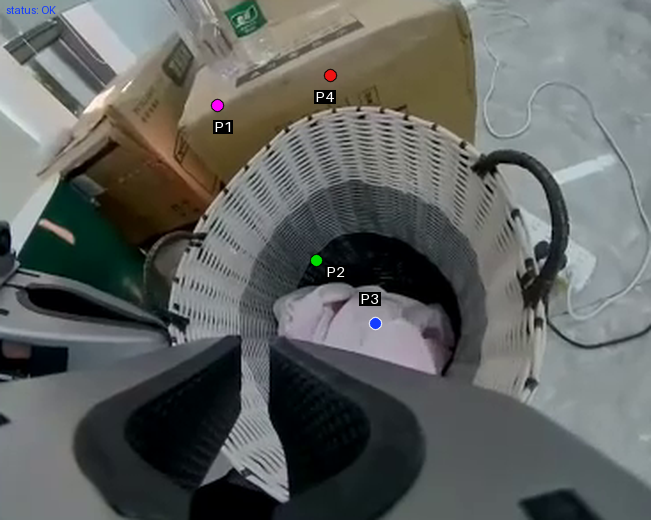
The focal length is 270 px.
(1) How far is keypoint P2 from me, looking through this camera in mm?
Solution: ~573 mm
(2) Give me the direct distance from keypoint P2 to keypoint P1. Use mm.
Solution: ~365 mm
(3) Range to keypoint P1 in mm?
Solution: ~394 mm
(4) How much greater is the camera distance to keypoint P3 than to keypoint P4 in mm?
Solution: ~92 mm
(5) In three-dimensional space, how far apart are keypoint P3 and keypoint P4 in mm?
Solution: ~412 mm
